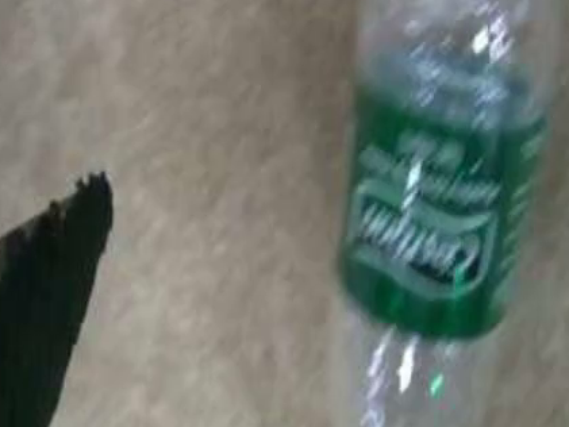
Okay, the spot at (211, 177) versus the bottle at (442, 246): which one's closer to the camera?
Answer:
the bottle at (442, 246)
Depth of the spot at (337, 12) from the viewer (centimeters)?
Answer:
around 25.2 centimeters
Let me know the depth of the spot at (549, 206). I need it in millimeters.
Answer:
around 239 millimeters
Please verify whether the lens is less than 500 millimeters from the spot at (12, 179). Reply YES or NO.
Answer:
YES
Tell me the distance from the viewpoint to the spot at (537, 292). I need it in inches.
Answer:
around 9.8 inches
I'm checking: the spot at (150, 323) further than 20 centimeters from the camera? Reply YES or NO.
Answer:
YES
